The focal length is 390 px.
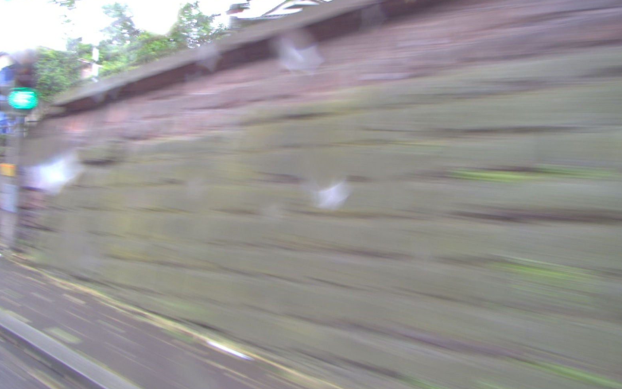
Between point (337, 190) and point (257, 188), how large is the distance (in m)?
0.84

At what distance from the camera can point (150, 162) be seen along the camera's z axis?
471 cm

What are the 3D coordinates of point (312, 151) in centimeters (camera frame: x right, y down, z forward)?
(2, -38, 365)

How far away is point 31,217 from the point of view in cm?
630

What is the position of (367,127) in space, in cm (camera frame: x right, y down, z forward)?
(47, -54, 337)

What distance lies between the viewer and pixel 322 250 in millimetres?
3308

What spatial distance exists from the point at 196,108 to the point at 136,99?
45.8 inches

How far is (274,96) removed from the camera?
4.03 meters

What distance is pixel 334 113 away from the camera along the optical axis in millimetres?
3601

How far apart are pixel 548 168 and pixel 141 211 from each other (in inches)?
159

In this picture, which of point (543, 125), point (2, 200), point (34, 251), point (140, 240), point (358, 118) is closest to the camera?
point (543, 125)

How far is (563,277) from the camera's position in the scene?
2.52 metres

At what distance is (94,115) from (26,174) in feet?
7.22

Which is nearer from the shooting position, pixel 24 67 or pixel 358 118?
pixel 358 118

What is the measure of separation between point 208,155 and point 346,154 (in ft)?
5.33

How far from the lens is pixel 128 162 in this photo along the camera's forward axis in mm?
4876

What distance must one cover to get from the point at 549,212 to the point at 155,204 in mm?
3803

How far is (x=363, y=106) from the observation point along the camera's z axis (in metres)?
3.45

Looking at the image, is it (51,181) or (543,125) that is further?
(51,181)

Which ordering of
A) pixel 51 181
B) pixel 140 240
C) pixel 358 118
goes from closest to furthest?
pixel 358 118
pixel 140 240
pixel 51 181

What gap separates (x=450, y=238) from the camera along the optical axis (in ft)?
9.49

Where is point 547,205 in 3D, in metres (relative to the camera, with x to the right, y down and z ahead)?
(1.50, 0.07, 2.61)
